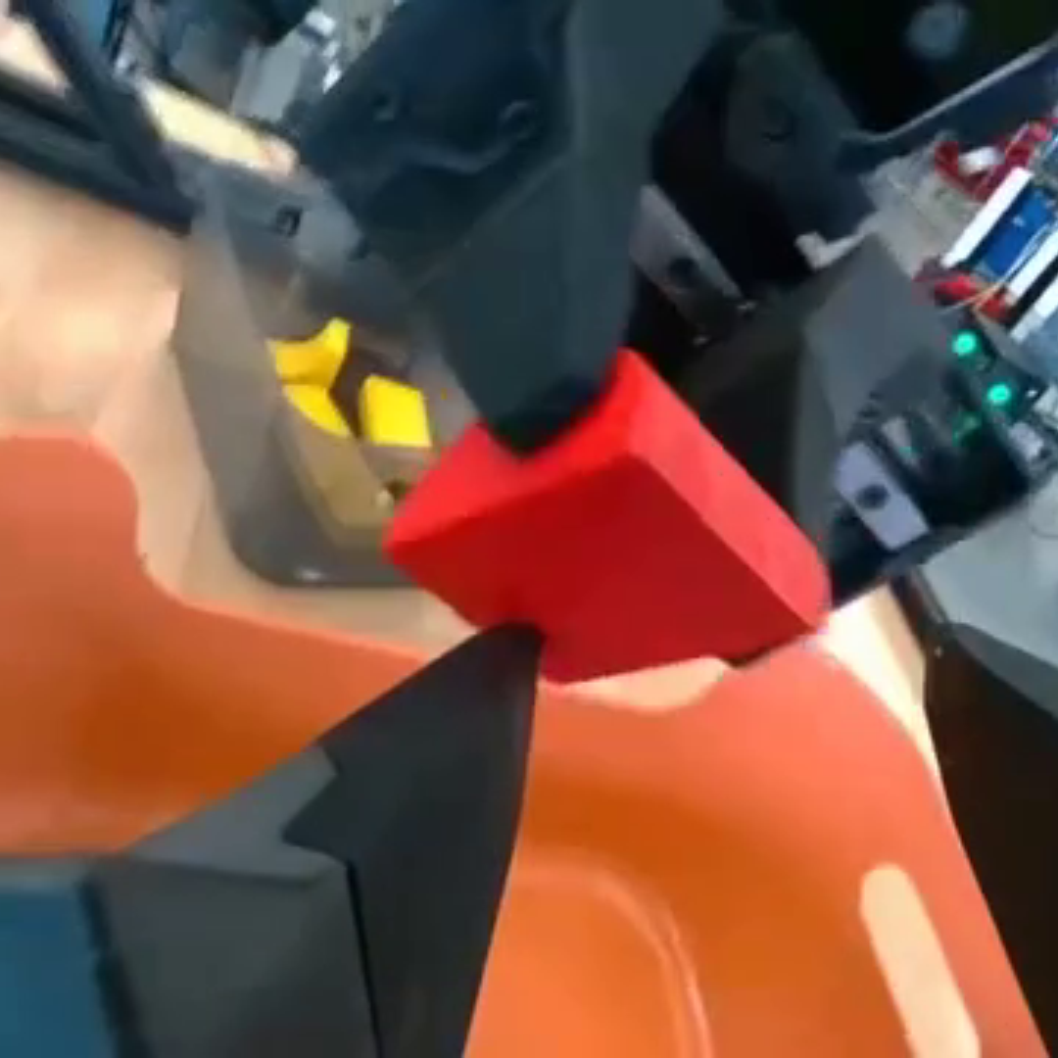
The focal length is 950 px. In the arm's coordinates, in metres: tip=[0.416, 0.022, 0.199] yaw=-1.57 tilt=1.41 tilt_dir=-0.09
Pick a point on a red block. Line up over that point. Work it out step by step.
Red block: pixel (612, 542)
Spot straight below the gripper: (719, 680)
Gap right in the image ≈ -0.023 m
Gap up in the image ≈ -0.011 m (measured parallel to the ground, though from here the point appears above the landing spot)
Image right, in the arm's axes = (cos(yaw), sin(yaw)) = (cos(-1.57), sin(-1.57)) = (0.001, -1.000)
Image up, in the arm's axes = (-sin(yaw), cos(yaw)) = (1.000, 0.001)
Move = gap right × image right + gap up × image up = -0.023 × (0.001, -1.000) + (-0.011) × (1.000, 0.001) = (-0.011, 0.023) m
Goal = tip + move = (0.416, 0.022) + (-0.011, 0.023) = (0.405, 0.045) m
Distance to move = √((-0.011)² + 0.023²) = 0.025 m
Lined up to begin with (within 0.02 m)? 0.025 ≥ 0.02, so no
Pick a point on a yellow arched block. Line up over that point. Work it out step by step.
Yellow arched block: pixel (398, 401)
Spot straight below the gripper: (719, 680)
Gap right in the image ≈ -0.053 m
Gap up in the image ≈ 0.345 m
Image right, in the arm's axes = (cos(yaw), sin(yaw)) = (cos(-1.57), sin(-1.57)) = (0.001, -1.000)
Image up, in the arm's axes = (-sin(yaw), cos(yaw)) = (1.000, 0.001)
Move = gap right × image right + gap up × image up = -0.053 × (0.001, -1.000) + 0.345 × (1.000, 0.001) = (0.345, 0.053) m
Goal = tip + move = (0.416, 0.022) + (0.345, 0.053) = (0.761, 0.075) m
Distance to move = √(0.345² + 0.053²) = 0.349 m
Lined up to begin with (within 0.02 m)? 0.349 ≥ 0.02, so no
